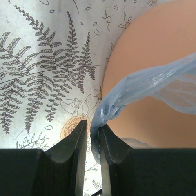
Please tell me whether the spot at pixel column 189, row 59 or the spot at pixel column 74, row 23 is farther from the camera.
spot at pixel column 74, row 23

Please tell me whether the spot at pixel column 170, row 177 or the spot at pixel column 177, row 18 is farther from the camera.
spot at pixel column 177, row 18

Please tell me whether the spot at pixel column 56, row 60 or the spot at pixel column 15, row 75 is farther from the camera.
spot at pixel column 56, row 60

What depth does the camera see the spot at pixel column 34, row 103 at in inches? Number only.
6.0

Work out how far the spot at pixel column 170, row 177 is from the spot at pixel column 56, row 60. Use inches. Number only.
5.6

